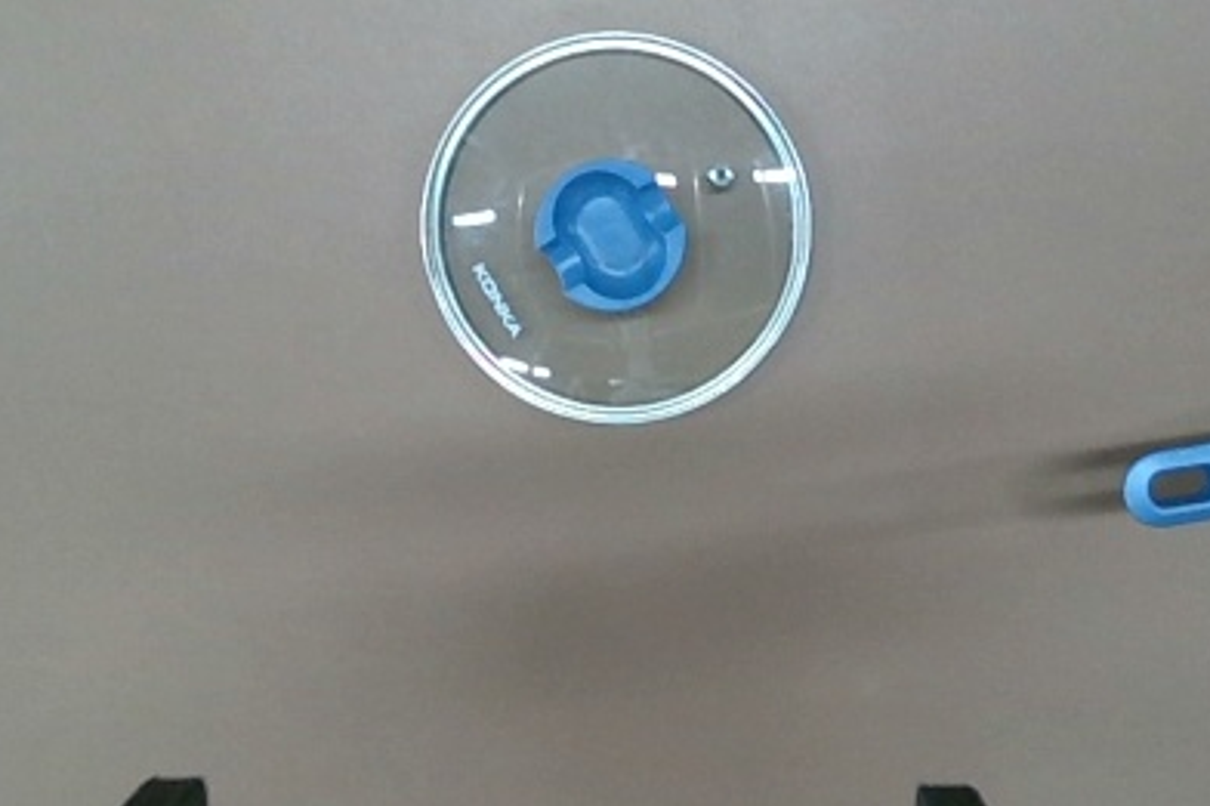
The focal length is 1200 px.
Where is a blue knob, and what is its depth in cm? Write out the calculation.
Pixel: (609, 226)
Endpoints: (571, 170), (650, 302)
Size in pixels = √((650 − 571)² + (302 − 170)²) = 154 px
Real size ≈ 6.2 cm
Distance = focal length × real size ÷ size in pixels = 1200 × 6.2 ÷ 154 = 48.3 cm
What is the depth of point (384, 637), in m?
0.560
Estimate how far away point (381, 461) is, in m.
0.548
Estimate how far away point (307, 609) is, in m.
0.558
